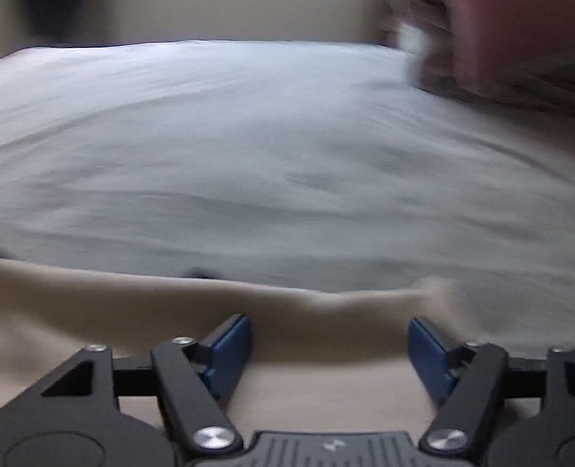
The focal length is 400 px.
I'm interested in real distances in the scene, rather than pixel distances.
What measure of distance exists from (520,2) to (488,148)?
23.5cm

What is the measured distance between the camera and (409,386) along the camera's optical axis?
122 mm

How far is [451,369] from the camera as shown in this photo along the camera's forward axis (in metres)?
0.09

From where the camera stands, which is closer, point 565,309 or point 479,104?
point 565,309

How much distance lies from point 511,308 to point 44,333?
0.712ft

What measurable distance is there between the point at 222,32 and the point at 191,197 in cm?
213.5

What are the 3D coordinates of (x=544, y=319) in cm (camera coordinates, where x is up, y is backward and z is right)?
(-4.4, -16.6, 12.8)

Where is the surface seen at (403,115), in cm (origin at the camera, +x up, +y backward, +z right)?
(14.8, -46.6, 14.3)

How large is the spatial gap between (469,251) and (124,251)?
20.9 centimetres

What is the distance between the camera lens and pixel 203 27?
2070 millimetres

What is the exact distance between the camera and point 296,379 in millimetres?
130

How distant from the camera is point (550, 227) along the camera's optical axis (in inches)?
9.22

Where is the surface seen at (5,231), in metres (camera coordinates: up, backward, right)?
(0.001, -0.253, -0.222)

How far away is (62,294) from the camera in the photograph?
0.15 m

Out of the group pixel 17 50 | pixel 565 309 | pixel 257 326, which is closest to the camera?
pixel 257 326

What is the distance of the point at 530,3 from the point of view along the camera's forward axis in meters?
0.38

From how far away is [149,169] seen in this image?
0.34m

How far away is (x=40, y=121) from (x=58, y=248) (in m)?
0.41

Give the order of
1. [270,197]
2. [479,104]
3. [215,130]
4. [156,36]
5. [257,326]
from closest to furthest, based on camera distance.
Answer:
1. [257,326]
2. [270,197]
3. [215,130]
4. [479,104]
5. [156,36]

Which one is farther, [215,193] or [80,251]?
[215,193]

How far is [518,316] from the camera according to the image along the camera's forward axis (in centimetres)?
17.0

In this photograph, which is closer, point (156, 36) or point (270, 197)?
point (270, 197)

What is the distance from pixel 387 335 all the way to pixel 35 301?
5.74 inches
